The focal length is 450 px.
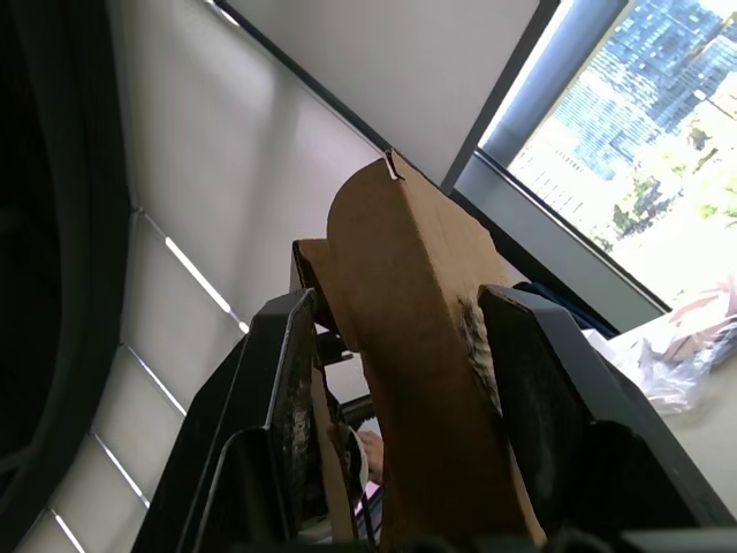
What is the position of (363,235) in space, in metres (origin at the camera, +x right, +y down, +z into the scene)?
(-0.001, -0.009, 0.108)

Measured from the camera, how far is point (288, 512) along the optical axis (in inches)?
2.66

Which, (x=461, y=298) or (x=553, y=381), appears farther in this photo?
(x=461, y=298)

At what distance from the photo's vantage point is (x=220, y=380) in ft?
0.223

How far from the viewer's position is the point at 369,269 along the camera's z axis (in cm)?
10.5

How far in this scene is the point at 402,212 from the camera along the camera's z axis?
10.5cm

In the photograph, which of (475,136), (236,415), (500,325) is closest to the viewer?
(236,415)

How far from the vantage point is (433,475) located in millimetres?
85

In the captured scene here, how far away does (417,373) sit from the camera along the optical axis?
9.2 cm

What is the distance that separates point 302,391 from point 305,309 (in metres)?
0.018

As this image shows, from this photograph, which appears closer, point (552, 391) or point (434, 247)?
point (552, 391)

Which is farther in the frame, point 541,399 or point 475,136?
point 475,136

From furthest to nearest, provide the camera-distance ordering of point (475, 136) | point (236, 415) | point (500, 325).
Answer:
point (475, 136)
point (500, 325)
point (236, 415)

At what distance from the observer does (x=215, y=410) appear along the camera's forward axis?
64 mm

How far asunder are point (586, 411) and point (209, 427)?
0.171 ft

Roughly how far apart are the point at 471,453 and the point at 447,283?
0.115 ft

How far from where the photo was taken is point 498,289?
0.094 metres

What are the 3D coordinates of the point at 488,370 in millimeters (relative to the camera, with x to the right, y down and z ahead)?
(24, 20, 91)

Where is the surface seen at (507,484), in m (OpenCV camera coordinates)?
(0.024, 0.037, 0.078)

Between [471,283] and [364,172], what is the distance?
40mm

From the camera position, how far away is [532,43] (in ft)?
2.798
